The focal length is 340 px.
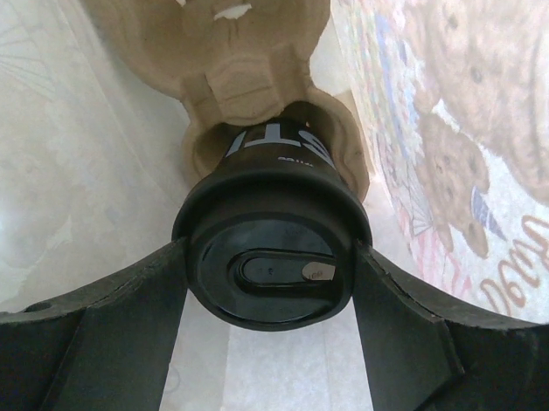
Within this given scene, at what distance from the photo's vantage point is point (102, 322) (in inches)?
3.08

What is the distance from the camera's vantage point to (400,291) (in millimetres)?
89

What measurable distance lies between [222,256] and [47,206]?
0.113 meters

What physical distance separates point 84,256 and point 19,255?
0.098 feet

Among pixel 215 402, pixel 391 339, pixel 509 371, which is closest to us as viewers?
pixel 509 371

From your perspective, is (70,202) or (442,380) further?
(70,202)

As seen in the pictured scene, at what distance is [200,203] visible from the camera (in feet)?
0.447

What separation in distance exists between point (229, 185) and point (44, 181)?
0.382ft

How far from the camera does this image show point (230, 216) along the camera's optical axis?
0.407 feet

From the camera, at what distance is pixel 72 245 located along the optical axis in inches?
7.58

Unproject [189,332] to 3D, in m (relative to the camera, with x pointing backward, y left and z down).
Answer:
(-0.242, 0.060, 0.090)

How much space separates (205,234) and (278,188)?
3.2 centimetres

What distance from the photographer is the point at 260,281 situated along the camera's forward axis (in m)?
0.145

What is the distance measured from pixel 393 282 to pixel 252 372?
8.40 inches

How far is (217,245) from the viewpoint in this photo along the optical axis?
13.3 centimetres

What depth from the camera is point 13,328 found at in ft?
0.175

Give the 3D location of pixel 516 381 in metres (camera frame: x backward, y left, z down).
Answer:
(-0.048, -0.034, 0.025)

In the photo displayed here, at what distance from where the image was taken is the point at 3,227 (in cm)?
17.2

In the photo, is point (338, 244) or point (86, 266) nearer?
point (338, 244)

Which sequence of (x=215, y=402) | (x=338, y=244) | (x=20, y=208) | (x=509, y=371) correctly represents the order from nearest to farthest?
(x=509, y=371)
(x=338, y=244)
(x=20, y=208)
(x=215, y=402)

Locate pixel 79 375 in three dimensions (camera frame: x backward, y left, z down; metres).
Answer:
(-0.070, 0.040, 0.035)

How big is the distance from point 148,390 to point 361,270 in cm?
8.1

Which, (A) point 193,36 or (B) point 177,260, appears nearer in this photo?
(B) point 177,260
